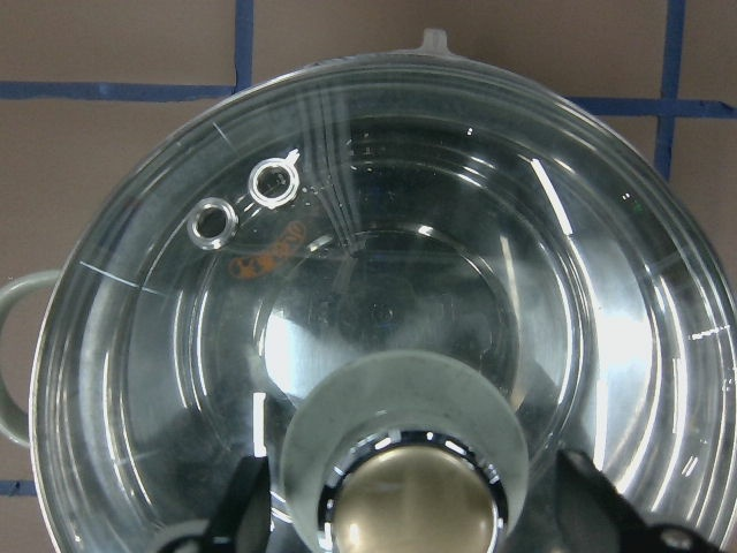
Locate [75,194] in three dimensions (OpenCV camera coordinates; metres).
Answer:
(-0.168, -0.048, 0.305)

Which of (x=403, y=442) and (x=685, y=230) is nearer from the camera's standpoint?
(x=403, y=442)

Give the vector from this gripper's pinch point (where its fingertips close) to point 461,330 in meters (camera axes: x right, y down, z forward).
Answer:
(0.033, -0.032, 0.104)

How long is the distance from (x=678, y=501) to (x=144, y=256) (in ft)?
0.67

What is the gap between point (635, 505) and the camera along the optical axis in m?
0.20

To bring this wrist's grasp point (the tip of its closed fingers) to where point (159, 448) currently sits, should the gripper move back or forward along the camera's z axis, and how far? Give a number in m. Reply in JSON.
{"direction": "forward", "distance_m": 0.036}

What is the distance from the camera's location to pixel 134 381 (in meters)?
0.19

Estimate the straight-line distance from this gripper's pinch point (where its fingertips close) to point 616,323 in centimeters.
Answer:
9.7

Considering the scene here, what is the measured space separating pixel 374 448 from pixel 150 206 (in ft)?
0.35

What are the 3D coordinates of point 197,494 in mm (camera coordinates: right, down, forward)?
(-66, 83, 204)

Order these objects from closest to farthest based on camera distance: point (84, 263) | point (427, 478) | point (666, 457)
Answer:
1. point (427, 478)
2. point (84, 263)
3. point (666, 457)

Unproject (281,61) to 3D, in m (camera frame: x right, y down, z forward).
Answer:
(-0.049, -0.120, 0.296)

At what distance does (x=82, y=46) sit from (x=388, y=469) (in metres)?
0.29

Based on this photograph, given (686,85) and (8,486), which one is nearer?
(686,85)

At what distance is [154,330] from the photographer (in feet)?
0.63

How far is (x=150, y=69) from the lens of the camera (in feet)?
0.97

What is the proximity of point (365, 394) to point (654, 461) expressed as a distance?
0.12 m

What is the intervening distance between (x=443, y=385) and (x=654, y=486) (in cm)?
10.8

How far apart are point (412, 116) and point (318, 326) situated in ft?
0.36

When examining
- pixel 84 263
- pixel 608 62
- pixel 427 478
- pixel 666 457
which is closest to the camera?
pixel 427 478

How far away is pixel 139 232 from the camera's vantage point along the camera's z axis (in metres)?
0.17

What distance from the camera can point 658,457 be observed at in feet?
0.63

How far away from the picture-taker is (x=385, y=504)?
0.398 ft

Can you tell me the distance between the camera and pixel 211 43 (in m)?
0.29

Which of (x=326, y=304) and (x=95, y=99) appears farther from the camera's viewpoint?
(x=95, y=99)

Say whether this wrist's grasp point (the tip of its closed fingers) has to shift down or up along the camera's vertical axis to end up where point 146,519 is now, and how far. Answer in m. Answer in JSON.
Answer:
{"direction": "down", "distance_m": 0.027}

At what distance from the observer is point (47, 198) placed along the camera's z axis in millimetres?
305
